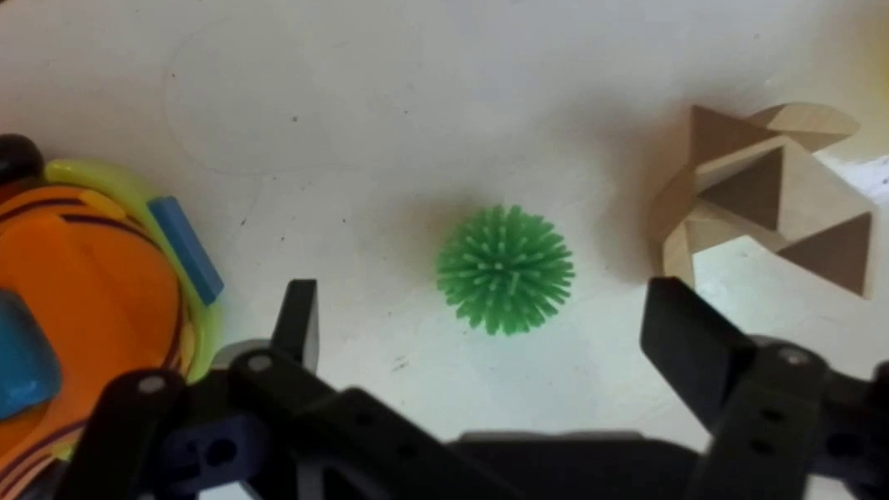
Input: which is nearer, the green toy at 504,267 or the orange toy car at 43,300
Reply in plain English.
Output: Between the green toy at 504,267 and the orange toy car at 43,300, the one that comes first in depth is the orange toy car.
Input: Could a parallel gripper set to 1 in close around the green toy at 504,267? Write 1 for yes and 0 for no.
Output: 0
